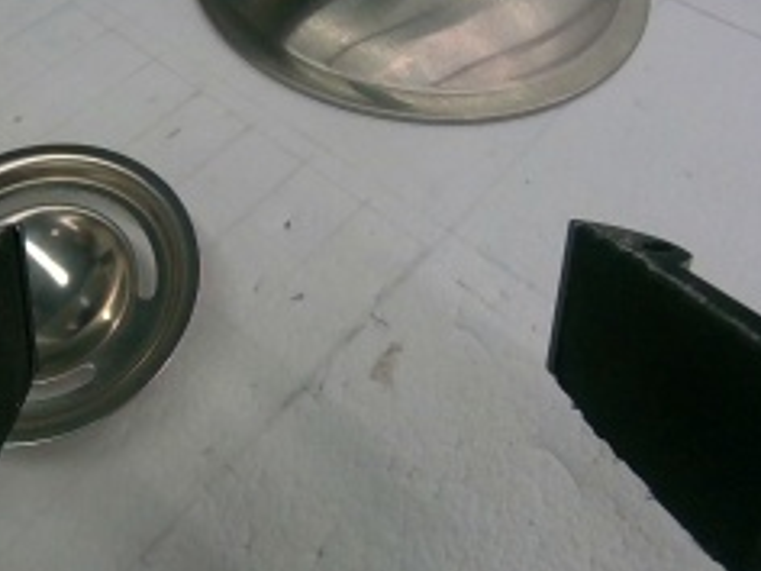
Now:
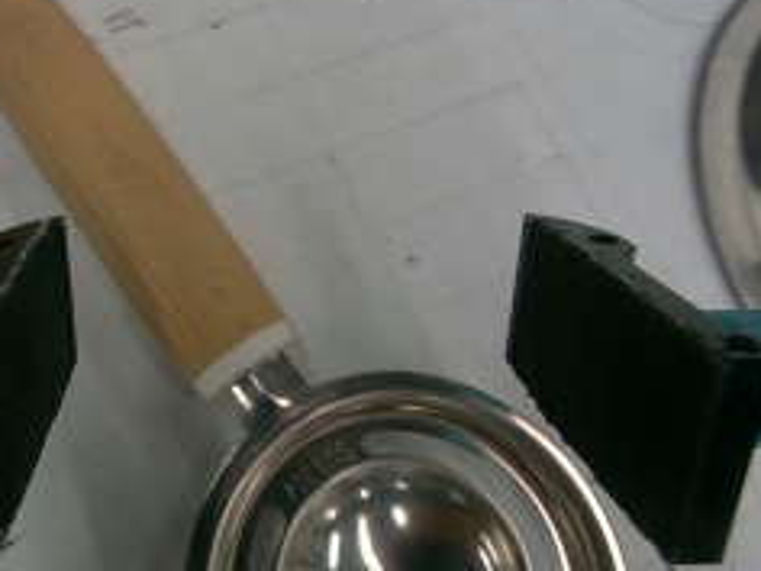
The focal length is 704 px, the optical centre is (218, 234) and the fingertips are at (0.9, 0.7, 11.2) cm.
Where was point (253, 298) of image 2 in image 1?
out of view
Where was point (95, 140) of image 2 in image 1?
out of view
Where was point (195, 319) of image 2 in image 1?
out of view
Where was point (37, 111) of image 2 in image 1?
out of view
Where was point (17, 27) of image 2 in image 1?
out of view
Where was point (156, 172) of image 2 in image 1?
out of view
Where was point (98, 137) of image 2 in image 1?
out of view
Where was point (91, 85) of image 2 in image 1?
out of view
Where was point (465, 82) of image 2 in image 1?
[32, 12]
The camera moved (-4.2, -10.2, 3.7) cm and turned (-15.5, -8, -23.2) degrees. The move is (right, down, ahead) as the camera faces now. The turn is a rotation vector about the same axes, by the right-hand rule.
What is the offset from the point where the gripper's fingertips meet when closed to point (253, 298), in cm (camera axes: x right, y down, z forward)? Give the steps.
Same point in image 1: out of view, so can't triangulate
Depth ≈ 12.2 cm
Right of the camera = (x - centre x) × depth / focal length = (253 - 218) × 12.2 / 704 = 0.6 cm
Down from the camera = (y - centre y) × depth / focal length = (298 - 234) × 12.2 / 704 = 1.1 cm
Offset = (right, down, depth) - fingertips = (0.6, 1.1, 12.2) - (0.9, 0.7, 11.2) = (-0.3, 0.4, 1.0) cm
Would the fingertips close on that exact spot? maybe
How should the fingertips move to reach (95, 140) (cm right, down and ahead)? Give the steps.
Same point in image 1: out of view, so can't triangulate
Depth ≈ 13.1 cm
Right of the camera = (x - centre x) × depth / focal length = (95 - 218) × 13.1 / 704 = -2.3 cm
Down from the camera = (y - centre y) × depth / focal length = (140 - 234) × 13.1 / 704 = -1.7 cm
Offset = (right, down, depth) - fingertips = (-2.3, -1.7, 13.1) - (0.9, 0.7, 11.2) = (-3.2, -2.4, 1.9) cm
Would the fingertips close on that exact spot? no
